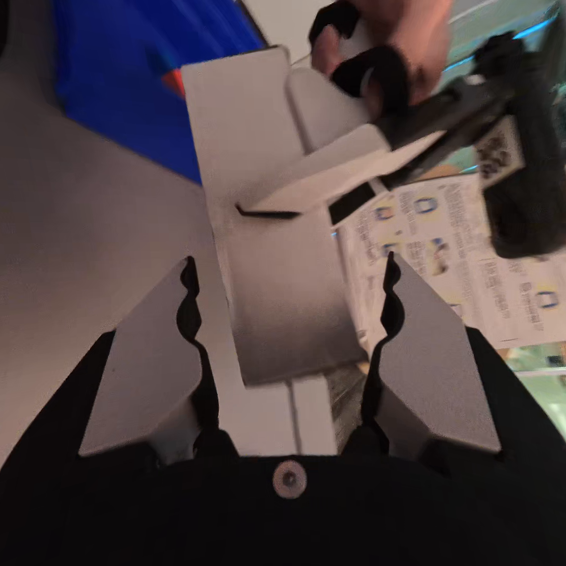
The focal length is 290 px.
Pixel (477, 23) or pixel (243, 27), farther from camera?

pixel (477, 23)

At what distance from the camera does pixel (97, 144) appear?

about 270 millimeters

From where this photo was taken, how far away is pixel (518, 196)?

about 157 millimeters

So how far away from us is pixel (521, 434) in this picture?

about 59 millimeters

what is distance of pixel (311, 405) to the camera

about 554 millimeters

